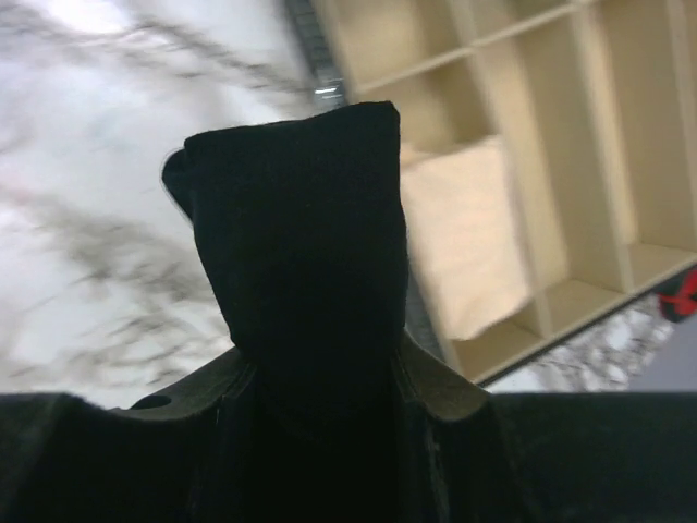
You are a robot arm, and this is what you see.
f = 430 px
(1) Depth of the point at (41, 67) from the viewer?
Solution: Its depth is about 18.9 centimeters.
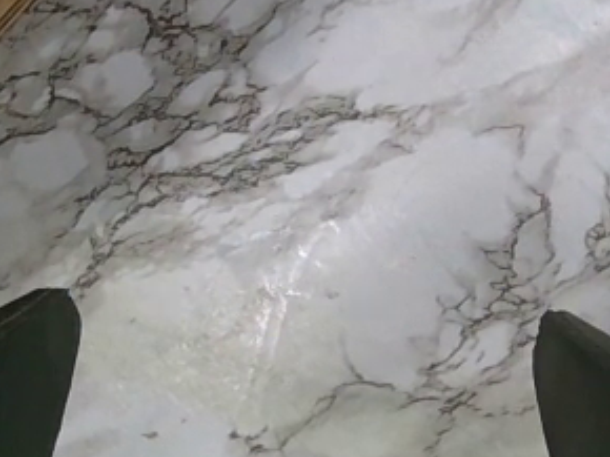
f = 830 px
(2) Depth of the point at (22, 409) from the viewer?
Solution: Its depth is about 12.8 centimeters.
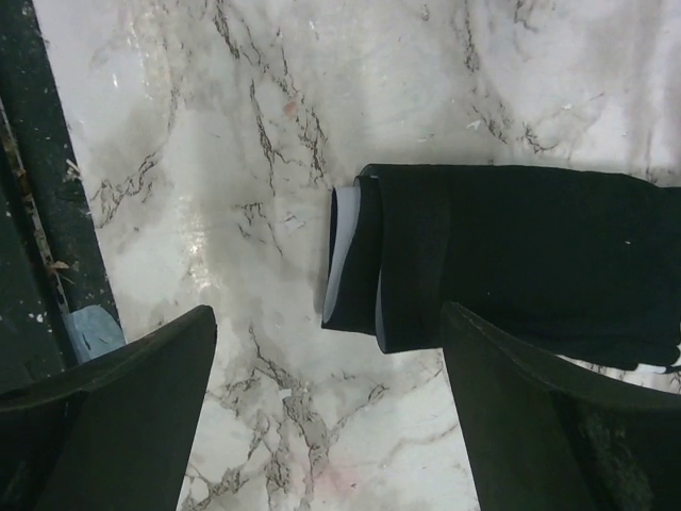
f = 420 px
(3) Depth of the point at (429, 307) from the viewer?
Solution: Its depth is about 17.6 centimeters.
